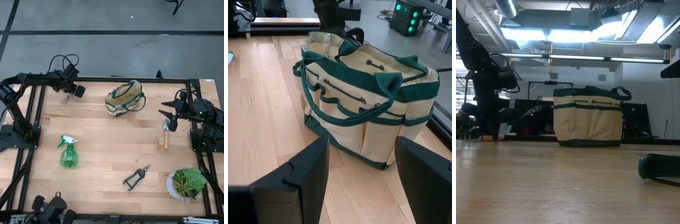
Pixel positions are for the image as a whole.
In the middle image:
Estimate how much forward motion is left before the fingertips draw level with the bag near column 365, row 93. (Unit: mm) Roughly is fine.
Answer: 132 mm
